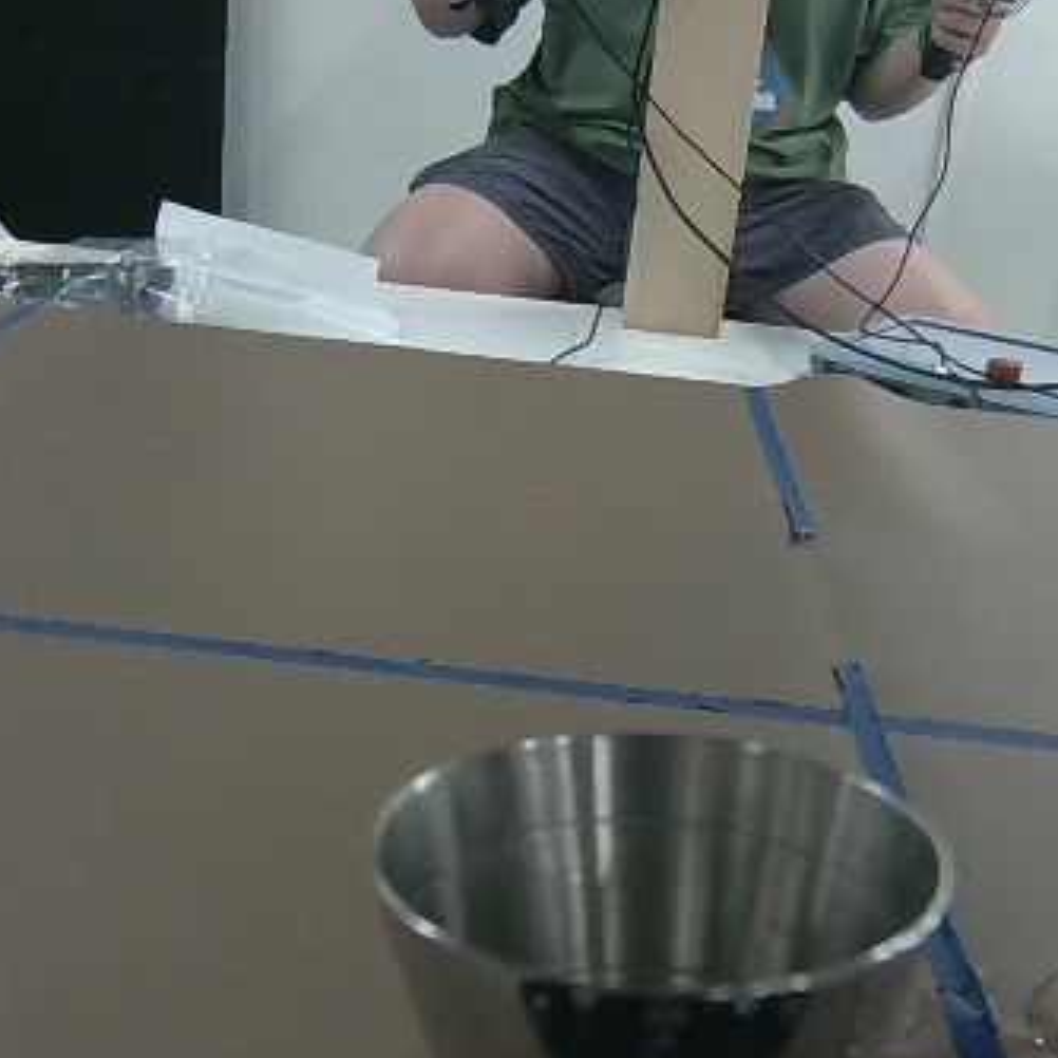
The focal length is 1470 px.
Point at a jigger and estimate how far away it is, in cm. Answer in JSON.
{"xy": [663, 932], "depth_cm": 20.8}
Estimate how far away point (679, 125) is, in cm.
132.8
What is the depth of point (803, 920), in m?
0.200
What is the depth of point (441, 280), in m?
1.534
